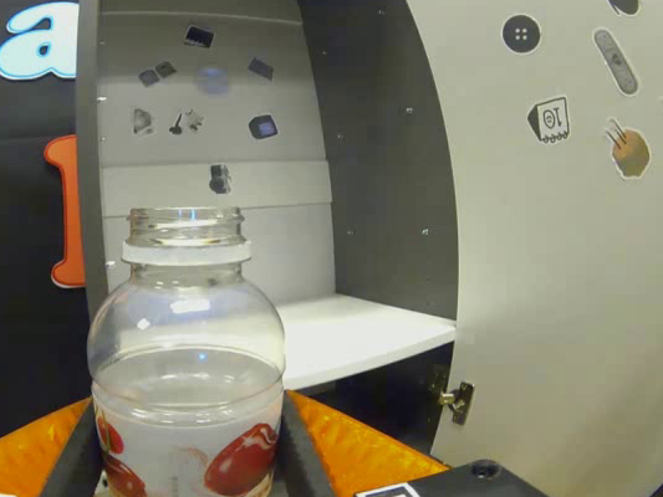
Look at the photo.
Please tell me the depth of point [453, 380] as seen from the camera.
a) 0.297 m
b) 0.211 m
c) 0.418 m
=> c)
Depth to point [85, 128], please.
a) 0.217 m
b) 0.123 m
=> a)
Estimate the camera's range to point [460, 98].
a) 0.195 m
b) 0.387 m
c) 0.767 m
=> b)
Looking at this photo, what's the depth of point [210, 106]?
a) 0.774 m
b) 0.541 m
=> b)
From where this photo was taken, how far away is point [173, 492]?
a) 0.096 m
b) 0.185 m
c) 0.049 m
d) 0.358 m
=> a)
